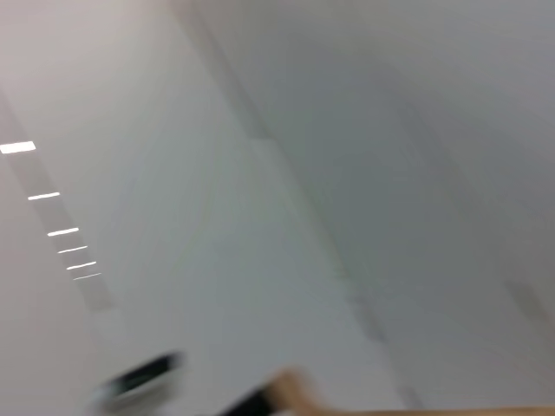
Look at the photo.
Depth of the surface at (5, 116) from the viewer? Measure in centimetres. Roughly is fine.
approximately 76 centimetres

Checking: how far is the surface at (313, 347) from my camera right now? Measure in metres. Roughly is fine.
approximately 0.80 metres

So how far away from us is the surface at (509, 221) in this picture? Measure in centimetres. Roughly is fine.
approximately 65 centimetres

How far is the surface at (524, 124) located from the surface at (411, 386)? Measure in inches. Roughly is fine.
approximately 17 inches

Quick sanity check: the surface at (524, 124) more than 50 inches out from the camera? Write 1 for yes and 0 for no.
0

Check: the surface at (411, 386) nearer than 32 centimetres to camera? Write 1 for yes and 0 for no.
0

